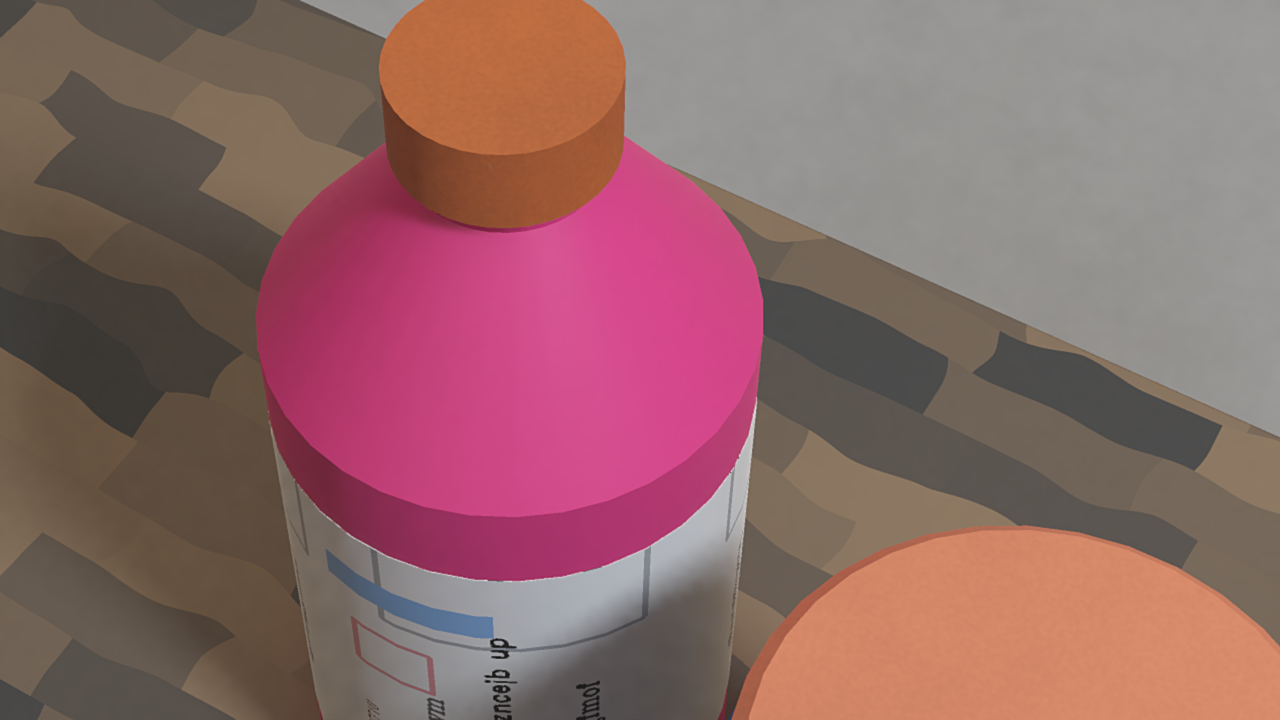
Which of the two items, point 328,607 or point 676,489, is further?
point 328,607

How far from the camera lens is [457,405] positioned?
29.8 centimetres

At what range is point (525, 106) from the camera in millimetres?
282

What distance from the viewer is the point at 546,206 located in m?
0.29

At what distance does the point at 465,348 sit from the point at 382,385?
13 mm

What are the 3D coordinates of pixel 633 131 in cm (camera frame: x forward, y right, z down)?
(172.8, -0.5, -16.8)

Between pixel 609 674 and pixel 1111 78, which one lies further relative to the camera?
pixel 1111 78

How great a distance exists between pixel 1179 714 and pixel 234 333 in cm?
23.7

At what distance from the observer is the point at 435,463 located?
11.81 inches

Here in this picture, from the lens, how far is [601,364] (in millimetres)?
299

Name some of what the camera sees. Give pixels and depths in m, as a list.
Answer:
- bottle (512, 392): 0.297 m

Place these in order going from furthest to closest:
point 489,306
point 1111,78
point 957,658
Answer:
1. point 1111,78
2. point 489,306
3. point 957,658

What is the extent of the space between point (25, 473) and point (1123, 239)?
1326 mm

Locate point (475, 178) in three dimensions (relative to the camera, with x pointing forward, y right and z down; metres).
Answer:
(0.280, -0.020, -0.022)

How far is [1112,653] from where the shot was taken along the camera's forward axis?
27.4cm

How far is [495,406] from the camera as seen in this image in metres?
0.30

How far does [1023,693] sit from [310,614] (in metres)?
0.13

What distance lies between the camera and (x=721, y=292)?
0.31m
